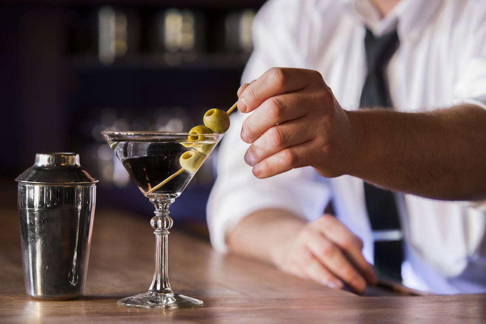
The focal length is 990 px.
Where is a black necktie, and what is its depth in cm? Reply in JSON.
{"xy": [375, 194], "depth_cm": 139.6}
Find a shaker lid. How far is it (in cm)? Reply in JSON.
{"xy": [56, 170], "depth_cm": 95.2}
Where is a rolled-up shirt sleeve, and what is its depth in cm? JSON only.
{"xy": [256, 190], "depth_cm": 140.0}
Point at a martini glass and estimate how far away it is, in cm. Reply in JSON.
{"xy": [149, 175], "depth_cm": 94.3}
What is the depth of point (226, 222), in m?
1.369
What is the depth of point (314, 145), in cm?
94.2
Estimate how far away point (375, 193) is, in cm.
139.4
